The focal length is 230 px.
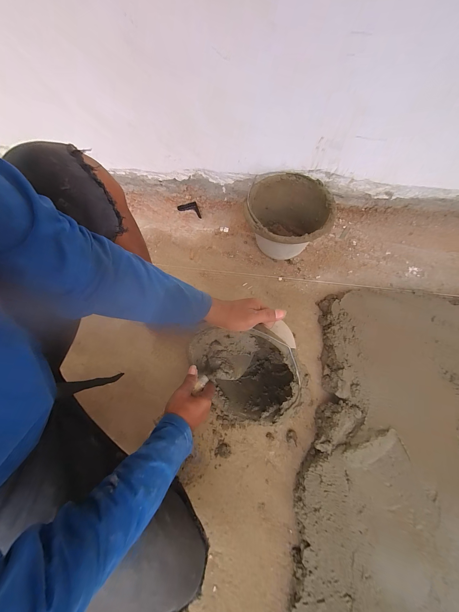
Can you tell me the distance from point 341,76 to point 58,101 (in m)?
0.835

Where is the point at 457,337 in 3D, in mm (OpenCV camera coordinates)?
(605, 84, 606)

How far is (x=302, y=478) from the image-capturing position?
19.63 inches

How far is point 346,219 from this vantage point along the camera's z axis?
2.856ft

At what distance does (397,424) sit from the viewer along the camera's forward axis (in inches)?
21.09

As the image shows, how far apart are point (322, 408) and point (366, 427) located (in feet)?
0.317

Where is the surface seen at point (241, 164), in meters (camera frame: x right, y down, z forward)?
(0.042, -0.491, 0.792)

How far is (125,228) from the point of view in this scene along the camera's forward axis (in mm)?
359

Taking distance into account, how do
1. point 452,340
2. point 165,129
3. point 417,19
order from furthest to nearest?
point 165,129 > point 452,340 > point 417,19

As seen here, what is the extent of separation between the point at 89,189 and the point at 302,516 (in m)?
0.690

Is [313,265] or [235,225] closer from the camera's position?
[313,265]

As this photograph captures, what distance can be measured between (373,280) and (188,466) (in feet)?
2.487

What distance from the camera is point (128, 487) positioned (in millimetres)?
295

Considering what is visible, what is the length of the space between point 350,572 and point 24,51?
146.3 cm

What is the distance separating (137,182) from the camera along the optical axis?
3.047ft

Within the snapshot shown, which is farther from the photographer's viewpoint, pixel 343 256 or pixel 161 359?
pixel 343 256

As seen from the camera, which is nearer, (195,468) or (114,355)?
(195,468)

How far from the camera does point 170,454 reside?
0.353 metres

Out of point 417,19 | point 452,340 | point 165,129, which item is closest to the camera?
point 417,19

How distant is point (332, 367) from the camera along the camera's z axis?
0.598 meters

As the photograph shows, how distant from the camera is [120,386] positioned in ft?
2.047

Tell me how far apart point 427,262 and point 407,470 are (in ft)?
2.107

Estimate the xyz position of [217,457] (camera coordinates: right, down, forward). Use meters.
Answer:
(-0.028, 0.362, 0.544)
